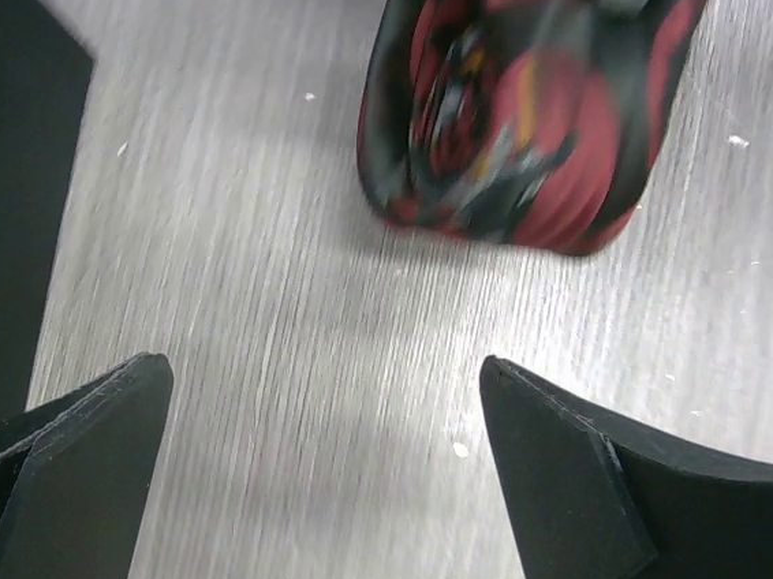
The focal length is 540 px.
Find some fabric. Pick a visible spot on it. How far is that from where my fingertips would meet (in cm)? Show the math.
Where the fingertips would meet: at (325, 369), depth ≈ 14.9 cm
Fabric: at (519, 94), depth ≈ 12.7 cm
Ahead = object depth - fingertip depth = 12.7 - 14.9 = -2.2 cm
Right of the fingertips ≈ 4.7 cm
Down from the fingertips ≈ -6.8 cm
Distance = √(ahead² + right² + down²) = √((-2.2)² + 4.7² + (-6.8)²) = 8.6 cm
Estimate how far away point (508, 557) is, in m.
0.226
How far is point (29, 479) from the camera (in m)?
0.080
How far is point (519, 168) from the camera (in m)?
0.130
